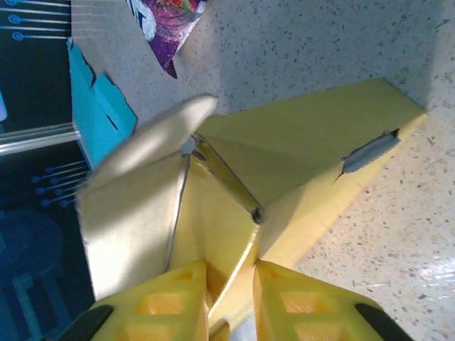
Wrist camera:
Question: 0.4 metres forward along the gripper axis — would that still leave it short of the purple snack packet?
Answer: No

Question: For the fingers to point straight at the purple snack packet, how much horizontal and vertical travel is needed?
Answer: Left: 0.056 metres / up: 0.084 metres

